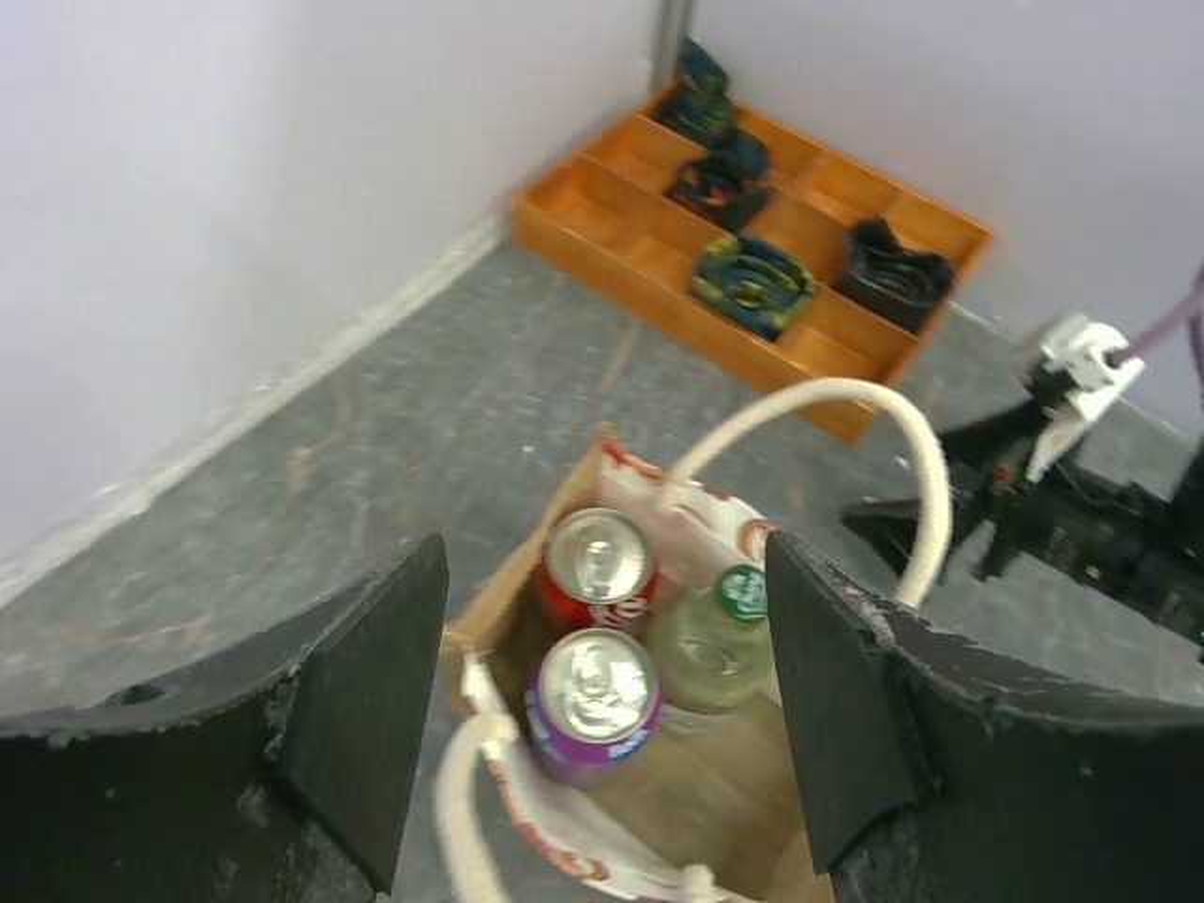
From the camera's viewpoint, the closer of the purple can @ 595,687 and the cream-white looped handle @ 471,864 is the cream-white looped handle.
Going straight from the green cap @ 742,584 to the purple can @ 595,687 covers 8.7 centimeters.
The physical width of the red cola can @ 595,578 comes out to 6.0 centimeters.
